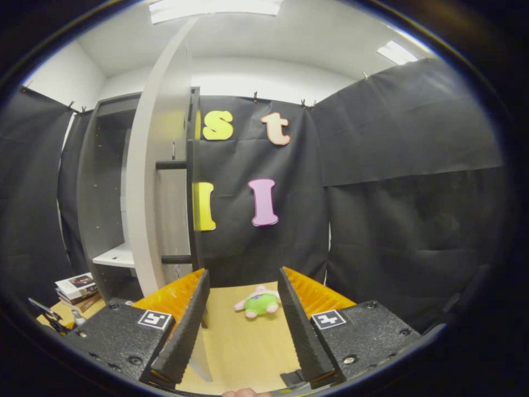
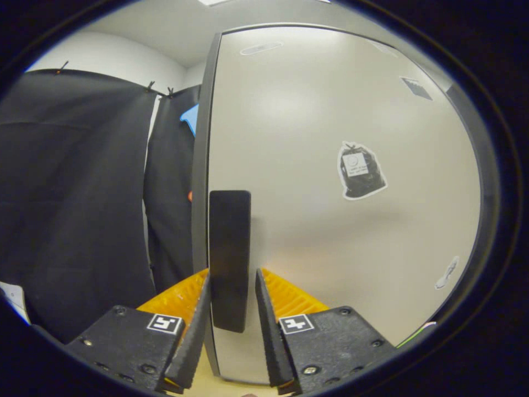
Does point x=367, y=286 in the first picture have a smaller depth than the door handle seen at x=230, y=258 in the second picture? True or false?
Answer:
False
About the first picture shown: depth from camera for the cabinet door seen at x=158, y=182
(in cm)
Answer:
14.8 centimeters
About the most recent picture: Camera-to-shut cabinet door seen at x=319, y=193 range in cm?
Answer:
13.9 centimeters
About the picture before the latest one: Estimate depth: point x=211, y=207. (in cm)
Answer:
98.5 centimeters
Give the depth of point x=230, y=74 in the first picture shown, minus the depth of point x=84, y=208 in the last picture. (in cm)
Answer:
64.4 centimeters
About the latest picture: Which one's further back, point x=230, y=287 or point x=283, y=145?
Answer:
Point x=283, y=145
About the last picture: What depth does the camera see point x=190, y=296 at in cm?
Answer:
8.3 centimeters
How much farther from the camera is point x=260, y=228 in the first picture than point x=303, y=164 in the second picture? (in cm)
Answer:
92.4 centimeters
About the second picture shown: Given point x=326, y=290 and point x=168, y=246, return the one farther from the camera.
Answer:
Point x=168, y=246
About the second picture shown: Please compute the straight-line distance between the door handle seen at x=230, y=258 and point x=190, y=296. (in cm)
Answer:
4.1 centimeters
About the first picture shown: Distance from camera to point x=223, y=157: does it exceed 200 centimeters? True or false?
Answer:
False
